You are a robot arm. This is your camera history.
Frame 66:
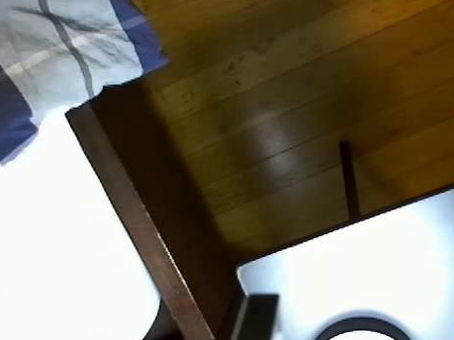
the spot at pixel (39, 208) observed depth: 85 cm.
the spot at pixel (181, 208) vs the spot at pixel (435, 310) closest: The spot at pixel (435, 310).
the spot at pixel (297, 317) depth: 73 cm.
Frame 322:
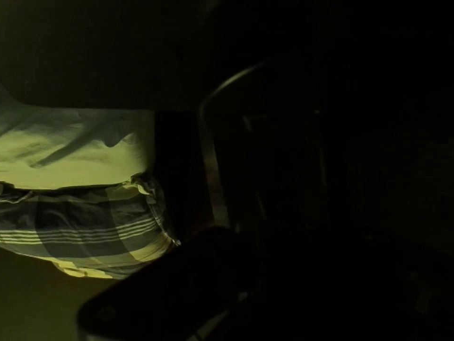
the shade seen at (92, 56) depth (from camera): 16 cm.
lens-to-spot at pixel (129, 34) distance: 14 cm.
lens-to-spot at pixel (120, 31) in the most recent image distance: 14 cm.
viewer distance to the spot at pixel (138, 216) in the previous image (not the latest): 94 cm.
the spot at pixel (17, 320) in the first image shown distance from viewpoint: 86 cm.
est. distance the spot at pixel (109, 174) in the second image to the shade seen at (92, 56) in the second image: 44 cm.
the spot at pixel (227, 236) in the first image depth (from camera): 147 cm.
